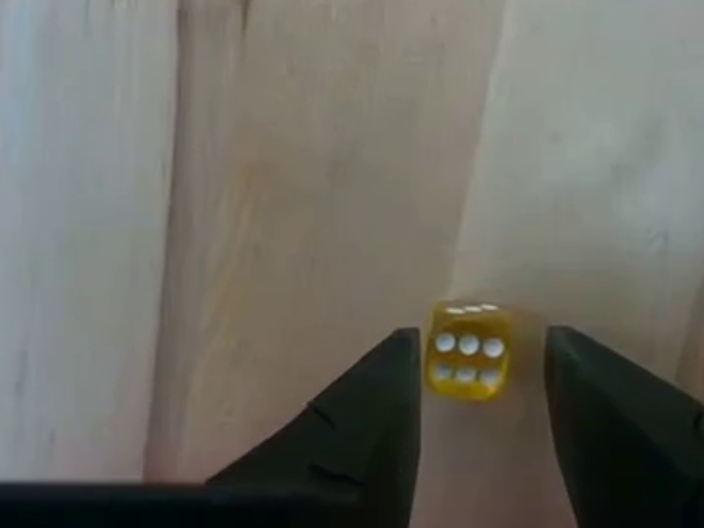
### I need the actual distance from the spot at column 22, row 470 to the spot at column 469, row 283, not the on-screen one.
9.3cm

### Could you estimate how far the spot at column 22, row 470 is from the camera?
13.1cm

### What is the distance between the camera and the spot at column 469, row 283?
11.2cm

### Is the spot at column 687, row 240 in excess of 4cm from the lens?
yes

